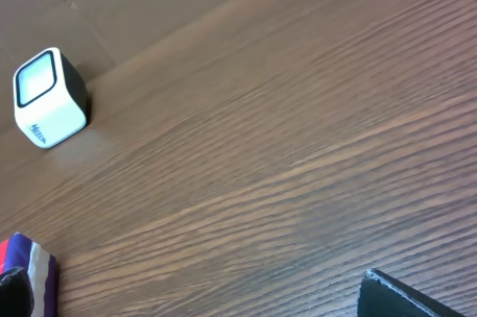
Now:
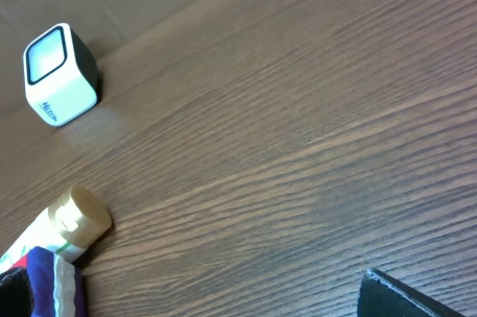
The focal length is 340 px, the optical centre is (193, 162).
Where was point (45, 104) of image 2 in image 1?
[34, 127]
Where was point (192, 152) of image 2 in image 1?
[179, 174]
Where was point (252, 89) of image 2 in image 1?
[236, 112]
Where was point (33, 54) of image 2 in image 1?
[23, 78]
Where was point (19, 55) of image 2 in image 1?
[7, 79]
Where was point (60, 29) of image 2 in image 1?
[49, 53]
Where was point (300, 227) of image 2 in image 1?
[283, 248]
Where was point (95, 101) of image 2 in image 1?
[84, 124]
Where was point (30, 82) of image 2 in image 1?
[20, 105]
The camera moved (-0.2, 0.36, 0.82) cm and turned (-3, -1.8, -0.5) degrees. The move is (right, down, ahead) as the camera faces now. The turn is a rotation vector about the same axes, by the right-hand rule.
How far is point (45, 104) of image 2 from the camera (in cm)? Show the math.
In image 1: (34, 127)
Lens distortion: small
With the camera's turn undone = (34, 127) rotated by (3, 1.8, 0.5) degrees = (46, 108)
Parallax in y = 108 − 104 = 4 px, too small to triangulate
Depth by eye ≈ 46.3 cm
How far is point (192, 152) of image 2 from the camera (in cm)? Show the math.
In image 1: (179, 174)
Lens distortion: small
With the camera's turn undone = (179, 174) rotated by (3, 1.8, 0.5) degrees = (190, 156)
Parallax in y = 156 − 152 = 4 px, too small to triangulate
Depth by eye ≈ 30.4 cm
